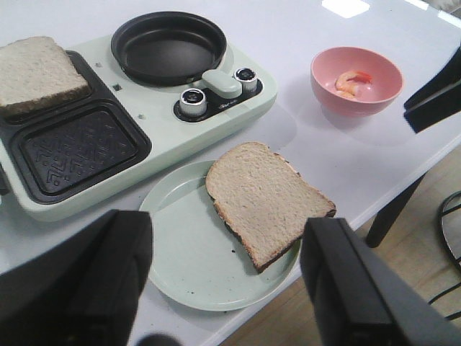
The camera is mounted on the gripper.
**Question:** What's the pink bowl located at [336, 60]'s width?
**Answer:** approx. 13 centimetres

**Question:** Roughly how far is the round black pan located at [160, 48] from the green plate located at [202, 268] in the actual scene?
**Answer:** approx. 34 centimetres

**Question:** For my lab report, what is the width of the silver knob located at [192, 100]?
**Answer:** approx. 3 centimetres

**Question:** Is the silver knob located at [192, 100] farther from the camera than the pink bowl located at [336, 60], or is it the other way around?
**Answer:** the pink bowl

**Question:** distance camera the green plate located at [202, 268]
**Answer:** approx. 38 centimetres

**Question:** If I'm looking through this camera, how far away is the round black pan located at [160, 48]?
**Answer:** approx. 54 centimetres

